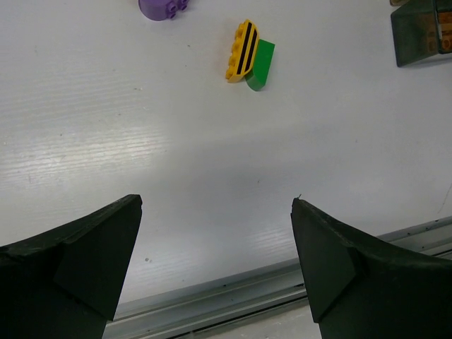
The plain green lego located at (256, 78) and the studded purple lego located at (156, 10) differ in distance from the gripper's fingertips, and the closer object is the plain green lego.
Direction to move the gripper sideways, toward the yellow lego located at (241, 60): right.
